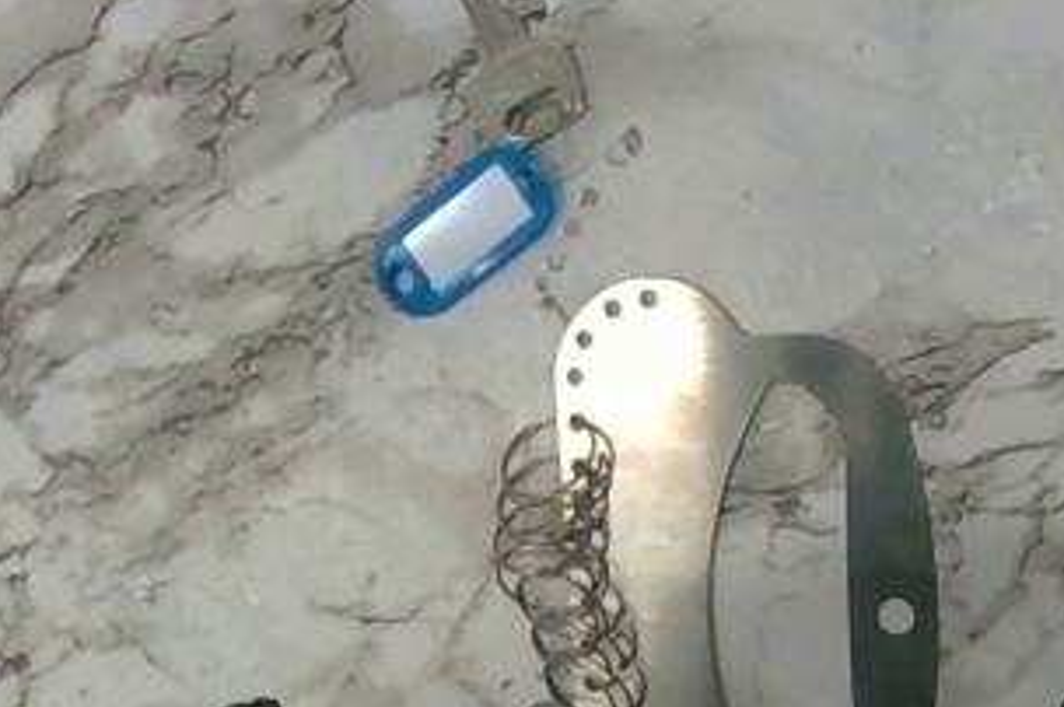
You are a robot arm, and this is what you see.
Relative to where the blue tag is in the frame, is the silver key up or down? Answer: up
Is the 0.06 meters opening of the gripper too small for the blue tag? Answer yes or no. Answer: no
